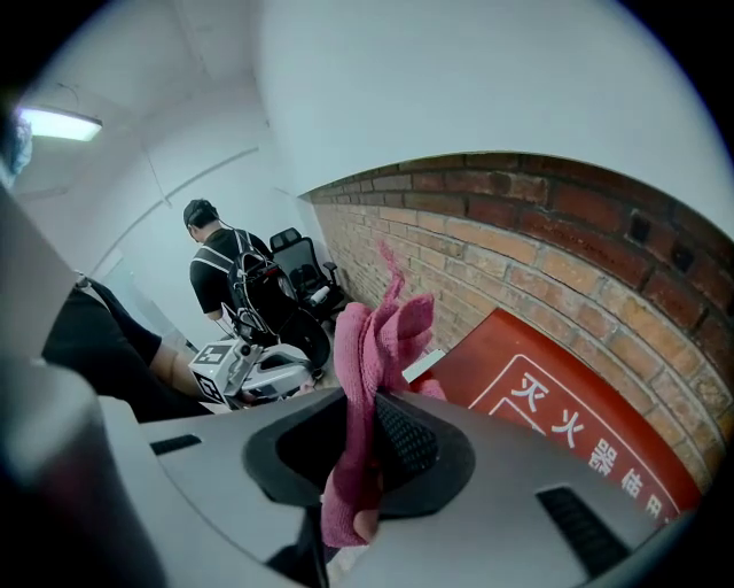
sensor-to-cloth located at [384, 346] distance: 10.2 cm
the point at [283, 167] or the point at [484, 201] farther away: the point at [283, 167]
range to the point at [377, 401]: 9.2 cm
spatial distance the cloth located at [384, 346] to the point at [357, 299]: 172.7 cm
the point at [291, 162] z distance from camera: 111.0 cm
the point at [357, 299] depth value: 182.6 cm
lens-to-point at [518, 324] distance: 12.2 cm
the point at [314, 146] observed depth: 58.0 cm
